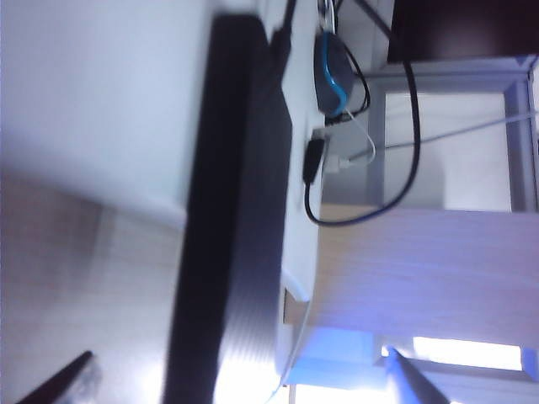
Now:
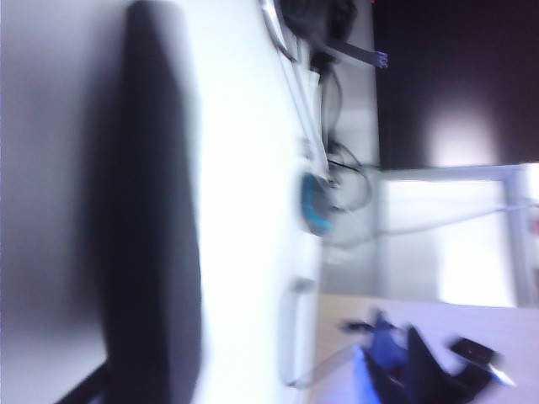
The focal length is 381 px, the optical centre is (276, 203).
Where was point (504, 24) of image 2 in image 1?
out of view
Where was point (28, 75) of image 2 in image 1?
out of view
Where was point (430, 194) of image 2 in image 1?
[430, 106]
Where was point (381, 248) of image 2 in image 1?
[377, 162]
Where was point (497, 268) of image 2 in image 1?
[494, 181]
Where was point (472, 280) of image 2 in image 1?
[468, 193]
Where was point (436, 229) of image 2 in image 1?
[434, 143]
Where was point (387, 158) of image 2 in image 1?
[402, 43]
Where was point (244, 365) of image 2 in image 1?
hidden
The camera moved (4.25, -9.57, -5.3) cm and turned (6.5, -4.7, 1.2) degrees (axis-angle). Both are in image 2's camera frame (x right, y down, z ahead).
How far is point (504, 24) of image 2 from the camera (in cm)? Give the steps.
In image 1: out of view, so can't triangulate
Depth ≈ 47.3 cm
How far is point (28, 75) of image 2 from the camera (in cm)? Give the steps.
In image 1: out of view, so can't triangulate
Depth ≈ 11.7 cm
